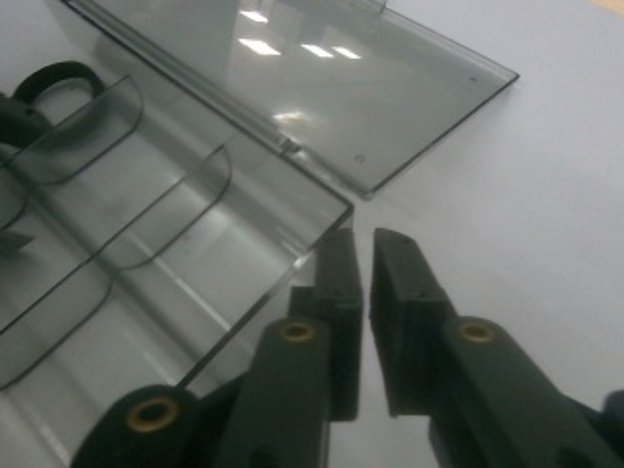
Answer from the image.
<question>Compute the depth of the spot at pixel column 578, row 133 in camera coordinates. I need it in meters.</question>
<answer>0.188 meters, roughly.</answer>
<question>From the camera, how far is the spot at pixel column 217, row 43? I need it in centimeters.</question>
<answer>Somewhere near 22.4 centimeters.</answer>
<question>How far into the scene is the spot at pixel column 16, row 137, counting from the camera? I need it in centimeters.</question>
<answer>About 17.4 centimeters from the camera.</answer>
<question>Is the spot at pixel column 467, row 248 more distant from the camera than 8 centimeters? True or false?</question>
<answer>true</answer>
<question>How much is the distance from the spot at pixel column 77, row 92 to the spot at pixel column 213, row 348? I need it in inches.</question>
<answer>About 6.0 inches, straight-line.</answer>
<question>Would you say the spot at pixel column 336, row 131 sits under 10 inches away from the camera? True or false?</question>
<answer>true</answer>
